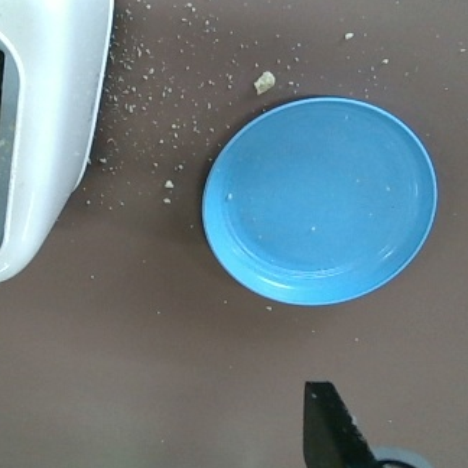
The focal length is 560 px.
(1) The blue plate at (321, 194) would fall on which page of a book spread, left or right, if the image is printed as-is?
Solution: right
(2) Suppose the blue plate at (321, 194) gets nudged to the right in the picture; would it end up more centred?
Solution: no
